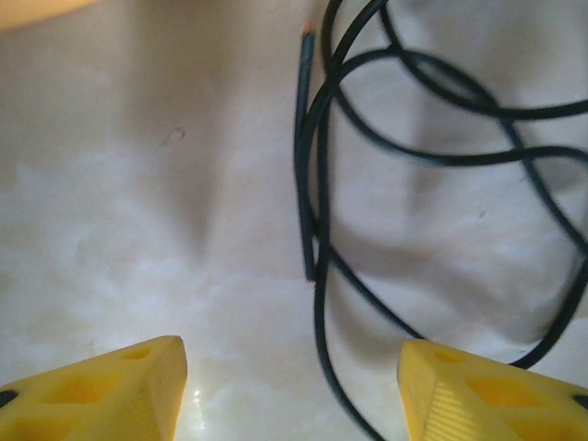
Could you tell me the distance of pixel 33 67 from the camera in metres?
0.103

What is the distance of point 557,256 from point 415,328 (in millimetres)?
48

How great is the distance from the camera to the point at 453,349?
0.274 ft

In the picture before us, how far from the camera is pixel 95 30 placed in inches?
4.10

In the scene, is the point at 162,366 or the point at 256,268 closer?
the point at 162,366

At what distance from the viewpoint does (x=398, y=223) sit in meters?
0.107

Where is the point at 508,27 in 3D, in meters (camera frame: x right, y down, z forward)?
(0.065, -0.059, 0.111)

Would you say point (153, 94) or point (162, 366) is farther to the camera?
point (153, 94)

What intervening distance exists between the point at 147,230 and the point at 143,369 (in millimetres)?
43

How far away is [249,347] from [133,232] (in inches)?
1.84

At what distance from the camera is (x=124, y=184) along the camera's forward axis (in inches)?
4.06

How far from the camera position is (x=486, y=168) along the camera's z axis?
10.9cm

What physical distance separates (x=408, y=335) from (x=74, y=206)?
10.3 centimetres

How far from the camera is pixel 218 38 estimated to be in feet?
0.348

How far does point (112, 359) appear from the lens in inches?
3.00

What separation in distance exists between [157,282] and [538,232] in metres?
0.113

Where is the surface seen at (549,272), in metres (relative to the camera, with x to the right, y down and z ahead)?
(0.076, 0.016, 0.109)

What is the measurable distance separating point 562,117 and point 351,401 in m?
0.104

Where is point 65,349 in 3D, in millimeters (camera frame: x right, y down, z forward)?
(-64, 37, 101)

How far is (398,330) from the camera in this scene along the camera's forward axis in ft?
0.347

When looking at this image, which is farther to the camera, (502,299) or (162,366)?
(502,299)
